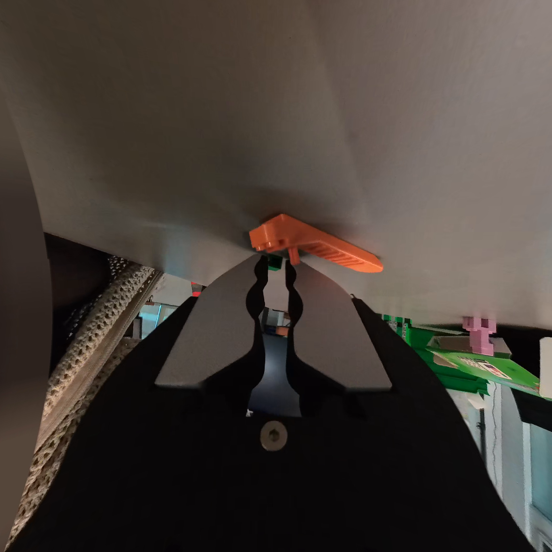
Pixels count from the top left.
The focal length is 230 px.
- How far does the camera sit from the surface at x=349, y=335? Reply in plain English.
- The camera is separated from the surface at x=349, y=335 by 7.8cm.
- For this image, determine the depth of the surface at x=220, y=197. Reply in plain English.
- Looking through the camera, the surface at x=220, y=197 is about 8.2cm away.
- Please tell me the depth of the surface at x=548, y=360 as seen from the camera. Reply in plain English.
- The surface at x=548, y=360 has a depth from the camera of 24.8cm.
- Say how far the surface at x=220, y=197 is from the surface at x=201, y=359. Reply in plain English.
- The surface at x=201, y=359 lies at a distance from the surface at x=220, y=197 of about 5.5cm.
